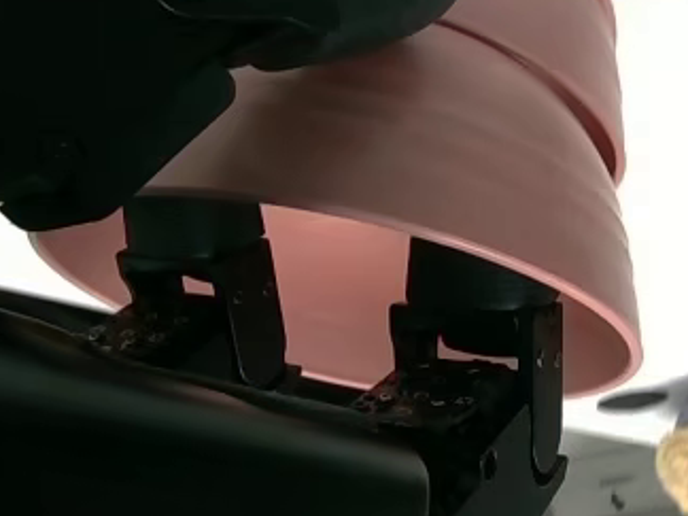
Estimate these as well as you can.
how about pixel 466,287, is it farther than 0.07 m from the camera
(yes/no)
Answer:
yes
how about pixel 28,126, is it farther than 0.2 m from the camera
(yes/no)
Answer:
no
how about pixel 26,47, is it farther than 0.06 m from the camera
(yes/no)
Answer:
yes
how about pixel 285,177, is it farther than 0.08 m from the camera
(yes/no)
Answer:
yes
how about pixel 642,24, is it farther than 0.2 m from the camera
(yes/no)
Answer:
yes
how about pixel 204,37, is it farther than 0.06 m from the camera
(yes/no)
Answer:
yes
